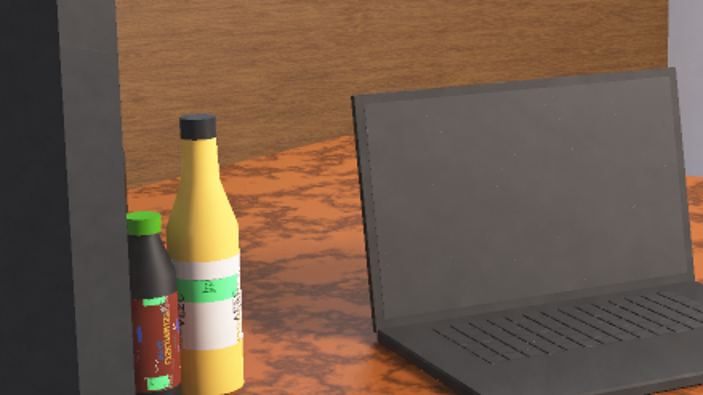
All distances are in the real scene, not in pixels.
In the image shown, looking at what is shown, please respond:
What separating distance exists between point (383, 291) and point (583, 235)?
22.0 centimetres

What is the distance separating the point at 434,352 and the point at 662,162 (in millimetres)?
349

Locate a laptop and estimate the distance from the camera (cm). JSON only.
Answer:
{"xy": [550, 247], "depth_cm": 149.3}

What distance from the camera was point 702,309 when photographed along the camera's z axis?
1457 mm

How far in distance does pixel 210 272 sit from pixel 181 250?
30 millimetres

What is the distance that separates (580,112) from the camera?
59.25 inches

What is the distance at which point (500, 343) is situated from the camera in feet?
4.50

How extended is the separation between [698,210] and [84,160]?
1.59 m

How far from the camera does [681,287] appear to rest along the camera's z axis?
1.54 meters

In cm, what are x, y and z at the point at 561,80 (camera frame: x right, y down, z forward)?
(20.4, -11.4, 149.7)

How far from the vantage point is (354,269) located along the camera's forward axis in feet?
5.50

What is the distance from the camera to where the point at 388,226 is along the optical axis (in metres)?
1.43

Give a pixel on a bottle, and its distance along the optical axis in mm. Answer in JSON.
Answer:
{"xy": [152, 309], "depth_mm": 1247}

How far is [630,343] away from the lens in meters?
1.37

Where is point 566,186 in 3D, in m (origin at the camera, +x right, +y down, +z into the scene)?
(0.209, -0.011, 1.499)

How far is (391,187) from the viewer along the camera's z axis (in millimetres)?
1426

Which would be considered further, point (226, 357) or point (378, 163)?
point (378, 163)
